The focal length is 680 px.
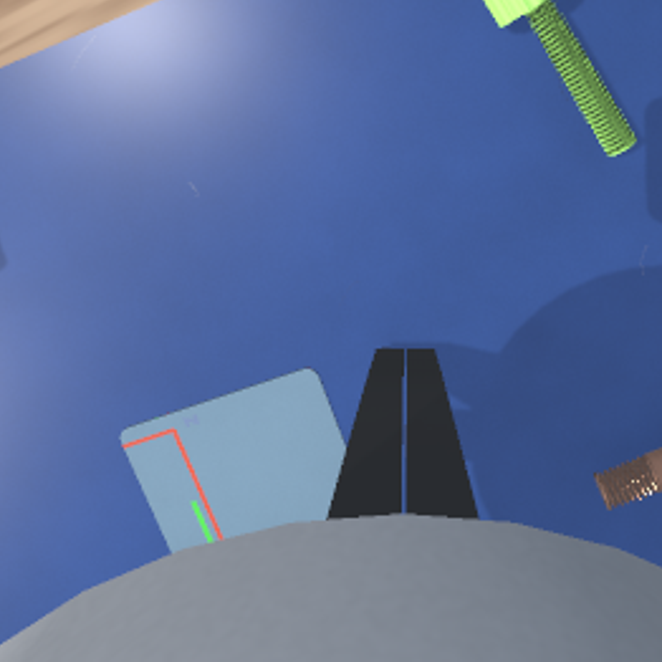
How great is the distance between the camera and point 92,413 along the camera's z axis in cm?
19.3

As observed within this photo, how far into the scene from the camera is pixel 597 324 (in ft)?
0.565

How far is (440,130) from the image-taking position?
0.157m

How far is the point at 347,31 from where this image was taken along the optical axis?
0.151 metres

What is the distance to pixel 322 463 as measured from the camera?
19.2cm

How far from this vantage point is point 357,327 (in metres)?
0.178

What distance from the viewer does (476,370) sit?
18.0 centimetres

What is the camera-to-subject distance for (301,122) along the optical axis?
0.160 metres

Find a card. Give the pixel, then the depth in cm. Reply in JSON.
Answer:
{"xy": [241, 461], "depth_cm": 19.4}
